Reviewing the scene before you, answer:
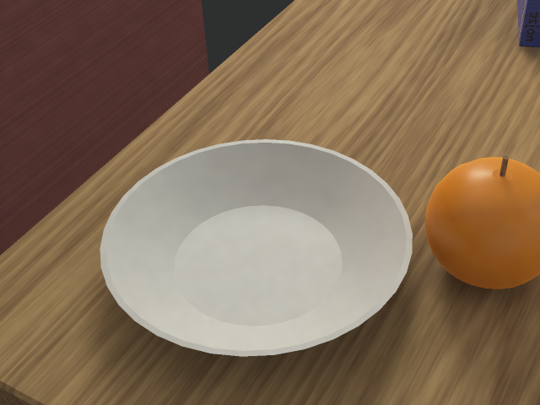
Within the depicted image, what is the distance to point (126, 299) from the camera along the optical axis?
0.361m

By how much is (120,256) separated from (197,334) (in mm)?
63

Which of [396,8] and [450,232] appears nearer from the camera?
[450,232]

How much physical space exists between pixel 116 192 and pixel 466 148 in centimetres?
21.0

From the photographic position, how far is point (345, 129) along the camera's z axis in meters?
0.494

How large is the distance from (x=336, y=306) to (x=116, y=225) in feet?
0.390

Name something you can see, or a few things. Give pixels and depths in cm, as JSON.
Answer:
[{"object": "plate", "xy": [256, 247], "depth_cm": 41.2}]

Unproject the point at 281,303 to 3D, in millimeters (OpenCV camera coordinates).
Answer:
(6, 49, 382)

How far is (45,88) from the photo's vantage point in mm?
917

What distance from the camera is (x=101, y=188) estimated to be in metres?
0.460

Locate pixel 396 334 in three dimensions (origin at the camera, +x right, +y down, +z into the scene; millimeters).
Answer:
(60, 62, 369)

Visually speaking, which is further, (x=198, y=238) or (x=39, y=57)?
(x=39, y=57)

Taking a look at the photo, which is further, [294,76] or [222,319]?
[294,76]

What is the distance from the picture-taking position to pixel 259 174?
44.2 centimetres

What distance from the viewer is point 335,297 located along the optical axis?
1.247ft

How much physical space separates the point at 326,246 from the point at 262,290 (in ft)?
0.146

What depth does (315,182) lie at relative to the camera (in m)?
0.435

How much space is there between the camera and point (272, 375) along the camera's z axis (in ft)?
1.163
